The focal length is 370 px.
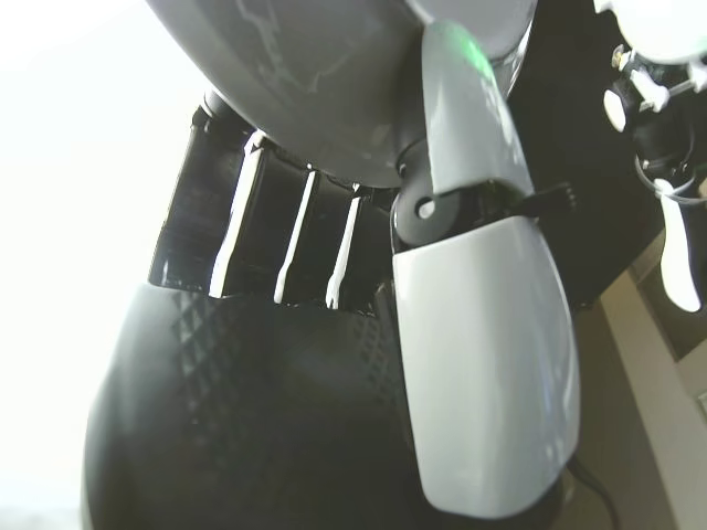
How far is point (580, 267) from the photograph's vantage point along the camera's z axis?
1073 millimetres
